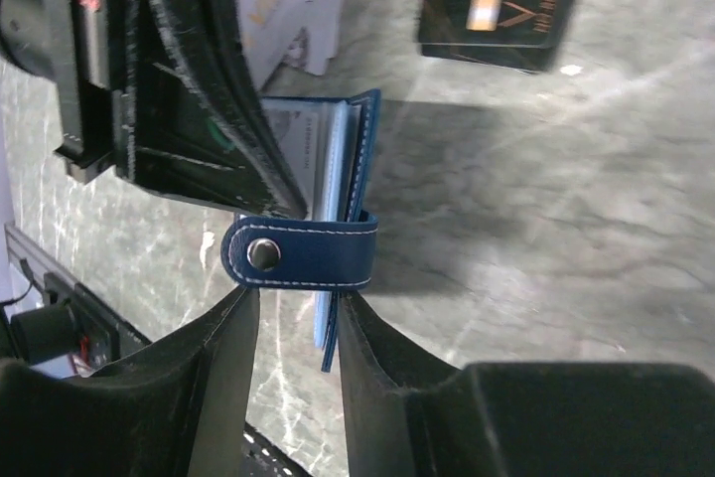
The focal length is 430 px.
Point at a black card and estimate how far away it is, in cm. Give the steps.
Position in the image: (522, 24)
Edges: (419, 23), (566, 23)
Size in pixels = 566 - 419 = 147 px
Real size ≈ 5.5 cm
Distance = focal length * real size / size in pixels = 430 * 5.5 / 147 = 16.1 cm
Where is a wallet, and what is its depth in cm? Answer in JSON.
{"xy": [312, 253], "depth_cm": 12.4}
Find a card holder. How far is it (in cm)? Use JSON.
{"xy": [282, 253], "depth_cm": 12.2}
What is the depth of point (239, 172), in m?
0.194
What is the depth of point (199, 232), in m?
0.319
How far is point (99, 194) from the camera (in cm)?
42.9
